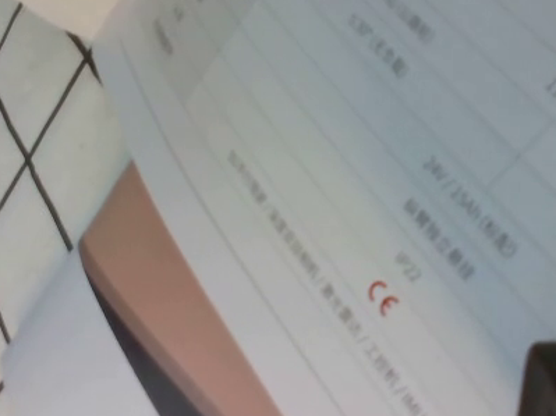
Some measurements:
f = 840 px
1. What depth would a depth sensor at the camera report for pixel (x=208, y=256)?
~196 millimetres
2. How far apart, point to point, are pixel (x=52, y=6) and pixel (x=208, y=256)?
~101 millimetres
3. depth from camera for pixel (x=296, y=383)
~173 millimetres
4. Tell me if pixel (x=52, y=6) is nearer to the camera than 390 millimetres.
yes
